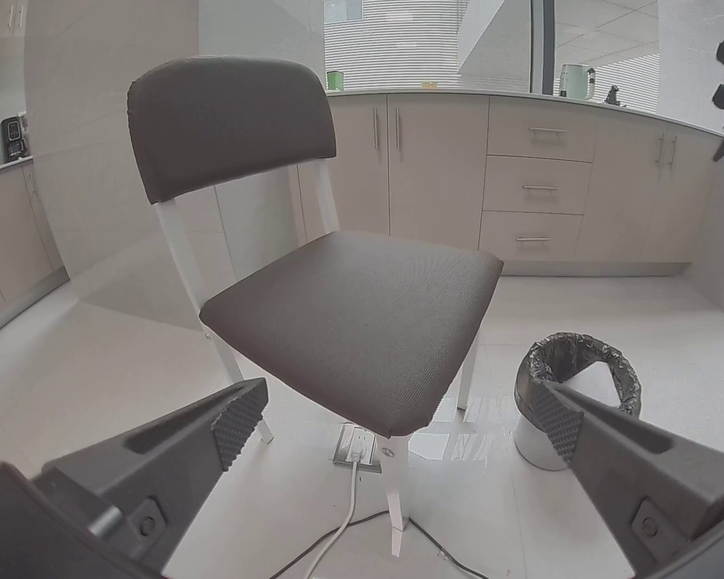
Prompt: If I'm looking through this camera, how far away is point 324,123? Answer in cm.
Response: The depth of point 324,123 is 53.4 centimeters.

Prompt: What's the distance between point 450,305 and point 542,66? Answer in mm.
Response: The direct distance between point 450,305 and point 542,66 works out to 1499 millimeters.

